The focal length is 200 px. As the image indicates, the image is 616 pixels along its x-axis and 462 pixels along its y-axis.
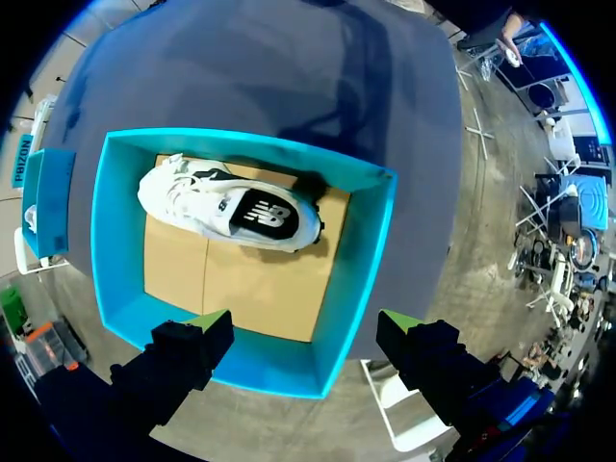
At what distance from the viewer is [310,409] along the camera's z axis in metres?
1.346

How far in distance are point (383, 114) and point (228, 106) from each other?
0.907 ft

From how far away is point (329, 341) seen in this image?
0.830 feet

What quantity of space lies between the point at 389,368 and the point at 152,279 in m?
1.657

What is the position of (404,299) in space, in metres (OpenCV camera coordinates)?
(0.193, 0.126, 0.354)

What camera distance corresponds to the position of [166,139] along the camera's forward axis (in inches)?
7.09

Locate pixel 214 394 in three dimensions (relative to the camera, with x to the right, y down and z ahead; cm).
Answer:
(-82.4, 141.5, 126.3)

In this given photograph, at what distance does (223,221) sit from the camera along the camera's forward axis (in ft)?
0.642

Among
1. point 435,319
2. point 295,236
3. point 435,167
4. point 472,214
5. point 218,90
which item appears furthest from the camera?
point 435,319

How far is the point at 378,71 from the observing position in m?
0.289

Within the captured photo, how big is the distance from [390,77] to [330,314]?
454 millimetres

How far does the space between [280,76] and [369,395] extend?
2.130m

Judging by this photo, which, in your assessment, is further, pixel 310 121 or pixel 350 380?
pixel 350 380

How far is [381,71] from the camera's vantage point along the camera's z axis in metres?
0.290

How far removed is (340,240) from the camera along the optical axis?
323mm

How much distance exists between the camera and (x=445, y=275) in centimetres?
123.7

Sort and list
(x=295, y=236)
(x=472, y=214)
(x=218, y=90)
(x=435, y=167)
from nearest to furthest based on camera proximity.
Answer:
(x=295, y=236), (x=218, y=90), (x=435, y=167), (x=472, y=214)

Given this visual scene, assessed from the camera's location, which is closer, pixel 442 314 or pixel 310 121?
pixel 310 121

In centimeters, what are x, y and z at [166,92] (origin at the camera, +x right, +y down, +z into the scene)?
(-29.0, -29.5, 26.5)

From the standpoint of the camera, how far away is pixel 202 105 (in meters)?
0.279

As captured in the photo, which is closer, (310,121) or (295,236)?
(295,236)

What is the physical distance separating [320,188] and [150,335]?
36.5cm

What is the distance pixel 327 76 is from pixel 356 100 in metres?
0.072
